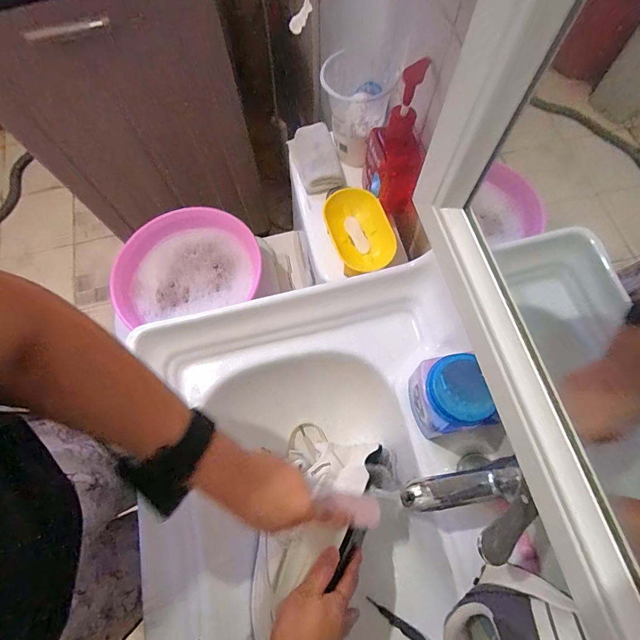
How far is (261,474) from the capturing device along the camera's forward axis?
361mm

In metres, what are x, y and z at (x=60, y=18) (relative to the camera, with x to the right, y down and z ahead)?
(-0.451, -0.524, 0.651)

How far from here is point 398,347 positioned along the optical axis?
562mm

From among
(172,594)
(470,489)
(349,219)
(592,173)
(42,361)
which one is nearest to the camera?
(42,361)

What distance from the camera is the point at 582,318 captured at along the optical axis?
0.572 m

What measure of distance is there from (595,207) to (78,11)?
183.3 cm

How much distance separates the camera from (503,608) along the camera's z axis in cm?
34.7

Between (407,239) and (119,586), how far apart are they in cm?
72.3

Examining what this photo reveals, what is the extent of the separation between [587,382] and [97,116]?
3.821 feet

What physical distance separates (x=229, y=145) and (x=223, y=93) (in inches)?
7.59

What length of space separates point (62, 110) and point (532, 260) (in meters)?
1.099

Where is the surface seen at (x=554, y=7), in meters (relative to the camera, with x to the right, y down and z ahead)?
(0.083, -0.110, 0.132)

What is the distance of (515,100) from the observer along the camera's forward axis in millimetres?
166

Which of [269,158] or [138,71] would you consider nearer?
[138,71]

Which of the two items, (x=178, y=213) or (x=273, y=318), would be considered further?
(x=178, y=213)

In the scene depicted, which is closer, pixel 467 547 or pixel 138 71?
pixel 467 547

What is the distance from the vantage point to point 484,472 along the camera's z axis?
377mm

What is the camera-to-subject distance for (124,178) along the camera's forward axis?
1161 millimetres

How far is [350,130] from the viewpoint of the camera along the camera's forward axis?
2.044ft

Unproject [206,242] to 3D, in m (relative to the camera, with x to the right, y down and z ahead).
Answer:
(-0.274, -0.188, 0.906)

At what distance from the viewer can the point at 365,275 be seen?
55.8cm

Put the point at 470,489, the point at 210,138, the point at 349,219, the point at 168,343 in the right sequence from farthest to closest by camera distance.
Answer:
1. the point at 210,138
2. the point at 349,219
3. the point at 168,343
4. the point at 470,489

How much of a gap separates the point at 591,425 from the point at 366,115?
525mm
